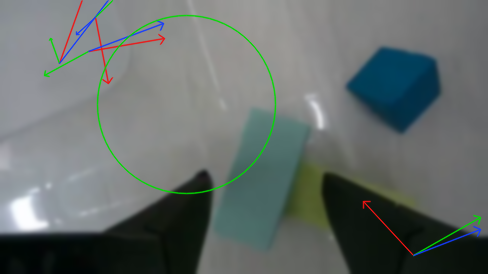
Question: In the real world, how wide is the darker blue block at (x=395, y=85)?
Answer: 4 cm

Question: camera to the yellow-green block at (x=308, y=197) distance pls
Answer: 13 cm

